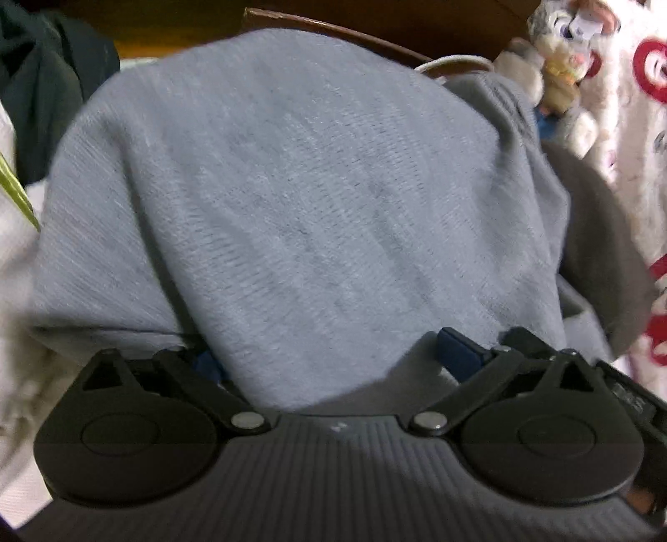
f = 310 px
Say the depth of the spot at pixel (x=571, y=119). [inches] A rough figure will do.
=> 17 in
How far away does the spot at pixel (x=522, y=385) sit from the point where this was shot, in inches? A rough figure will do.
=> 3 in
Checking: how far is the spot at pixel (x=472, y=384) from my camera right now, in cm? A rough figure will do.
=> 7 cm
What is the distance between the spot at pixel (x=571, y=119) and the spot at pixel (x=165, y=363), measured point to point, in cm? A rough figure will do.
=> 69 cm
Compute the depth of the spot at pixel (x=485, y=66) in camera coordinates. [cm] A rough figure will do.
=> 35 cm
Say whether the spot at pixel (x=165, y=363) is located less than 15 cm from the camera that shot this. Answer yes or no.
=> Yes
